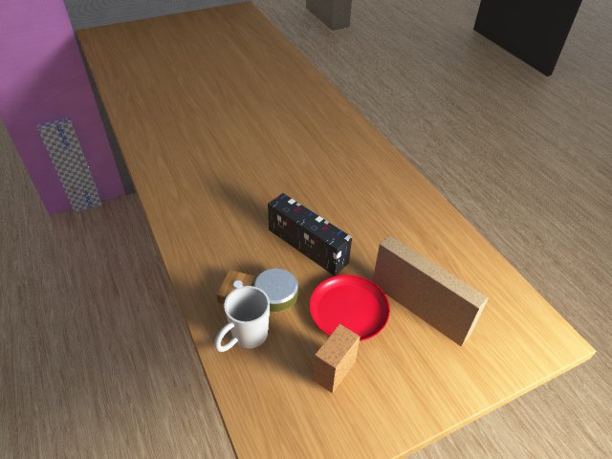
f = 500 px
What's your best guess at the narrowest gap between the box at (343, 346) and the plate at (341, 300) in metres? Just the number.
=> 0.012
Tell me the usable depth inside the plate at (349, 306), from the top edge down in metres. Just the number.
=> 0.014
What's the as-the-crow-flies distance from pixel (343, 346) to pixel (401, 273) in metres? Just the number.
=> 0.192
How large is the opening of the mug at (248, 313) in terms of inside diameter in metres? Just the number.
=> 0.070
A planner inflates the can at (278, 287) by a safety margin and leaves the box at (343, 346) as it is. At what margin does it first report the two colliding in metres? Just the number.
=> 0.122
